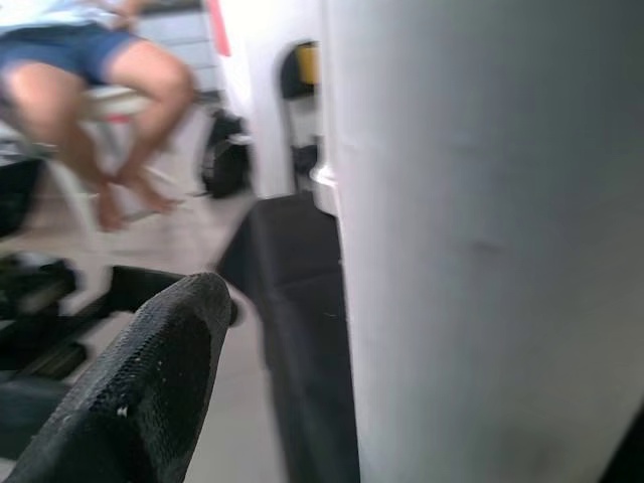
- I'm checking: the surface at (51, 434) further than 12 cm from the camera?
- no
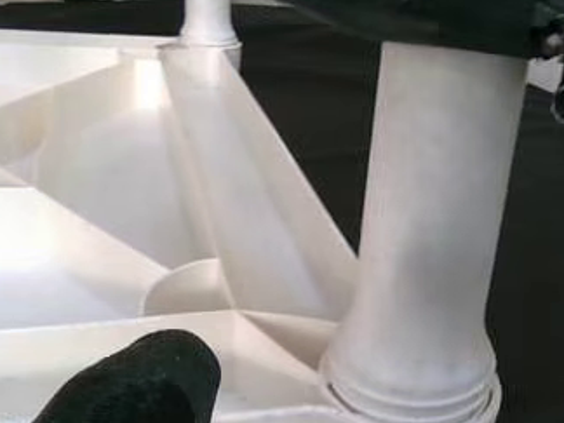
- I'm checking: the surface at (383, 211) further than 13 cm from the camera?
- yes
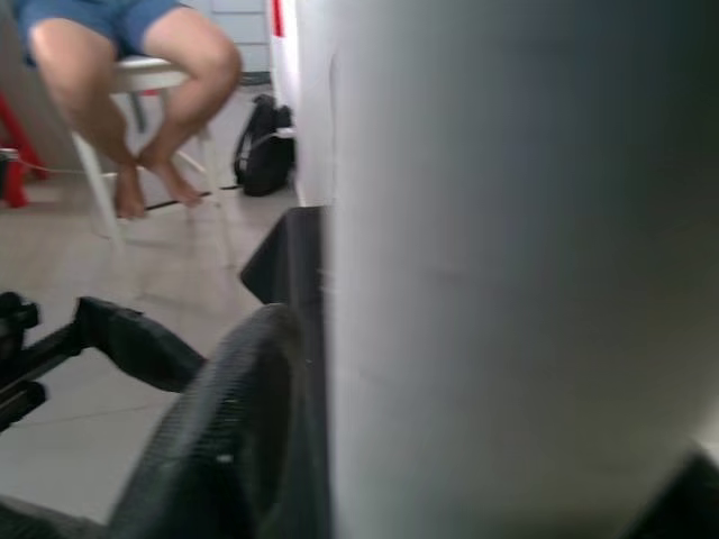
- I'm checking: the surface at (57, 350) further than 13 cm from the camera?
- yes
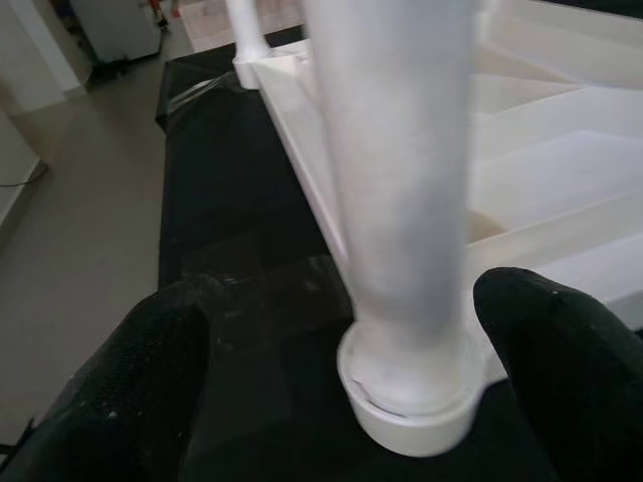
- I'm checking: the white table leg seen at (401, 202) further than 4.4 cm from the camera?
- yes
